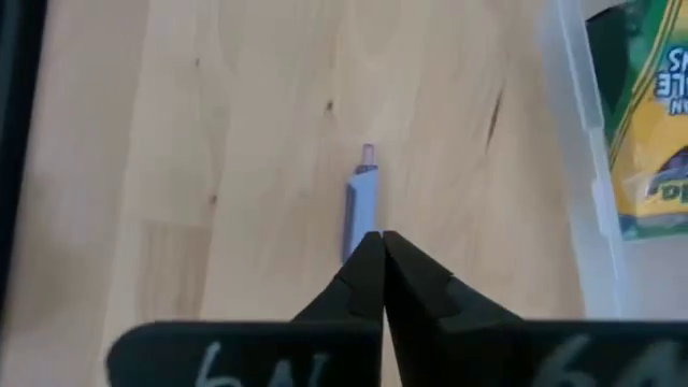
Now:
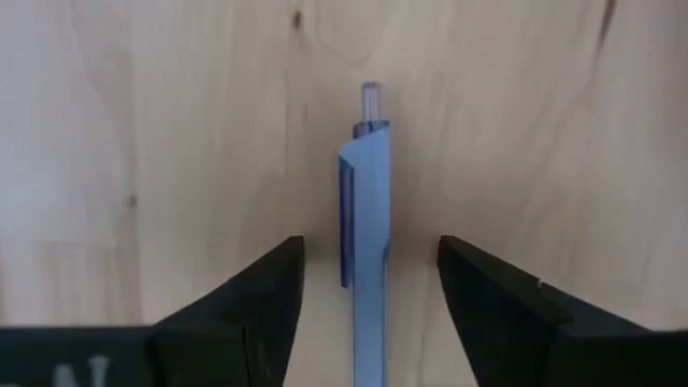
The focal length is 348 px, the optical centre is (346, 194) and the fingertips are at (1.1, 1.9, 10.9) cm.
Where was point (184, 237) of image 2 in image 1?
[244, 225]
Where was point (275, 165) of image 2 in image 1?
[305, 186]
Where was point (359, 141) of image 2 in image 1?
[360, 175]
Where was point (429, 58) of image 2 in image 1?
[401, 135]
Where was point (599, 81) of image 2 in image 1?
[487, 161]
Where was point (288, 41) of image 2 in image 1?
[323, 117]
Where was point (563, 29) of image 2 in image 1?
[470, 131]
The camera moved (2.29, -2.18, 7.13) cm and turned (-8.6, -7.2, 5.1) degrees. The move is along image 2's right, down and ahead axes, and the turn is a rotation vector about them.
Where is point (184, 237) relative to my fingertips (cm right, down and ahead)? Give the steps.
Match in image 1: (244, 225)
Lens distortion: small
With the camera's turn undone = (244, 225) rotated by (8.6, 7.2, -5.1) degrees = (291, 179)
Disparity in x = 291 - 184 = 107 px
Pixels from centre = 291 - 346 = -55 px
Depth = (focal length * move right - pixels from centre * move ahead) / disparity = (348 * 2.29 - (-55) * 7.13) / 107 = (796.92 - (-392.15)) / 107 = 1189.07 / 107 = 11.1 cm
Right of the camera = (x - centre x) * depth / focal length = (184 - 346) * 11.1 / 348 = -5.2 cm
Down from the camera = (y - centre y) * depth / focal length = (237 - 194) * 11.1 / 348 = 1.4 cm
Offset = (right, down, depth) - fingertips = (-5.2, 1.4, 11.1) - (1.1, 1.9, 10.9) = (-6.3, -0.5, 0.2) cm
Between the fingers? no
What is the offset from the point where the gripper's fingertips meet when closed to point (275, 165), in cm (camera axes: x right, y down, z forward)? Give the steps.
Match in image 1: (305, 186)
Lens distortion: small
With the camera's turn undone = (305, 186) rotated by (8.6, 7.2, -5.1) degrees = (346, 135)
Disparity in x = 346 - 275 = 71 px
Pixels from centre = 346 - 346 = 0 px
Depth = (focal length * move right - pixels from centre * move ahead) / disparity = (348 * 2.29 - 0 * 7.13) / 71 = (796.92 - 0) / 71 = 796.92 / 71 = 11.2 cm
Right of the camera = (x - centre x) * depth / focal length = (275 - 346) * 11.2 / 348 = -2.3 cm
Down from the camera = (y - centre y) * depth / focal length = (165 - 194) * 11.2 / 348 = -0.9 cm
Offset = (right, down, depth) - fingertips = (-2.3, -0.9, 11.2) - (1.1, 1.9, 10.9) = (-3.4, -2.8, 0.3) cm
Between the fingers? no
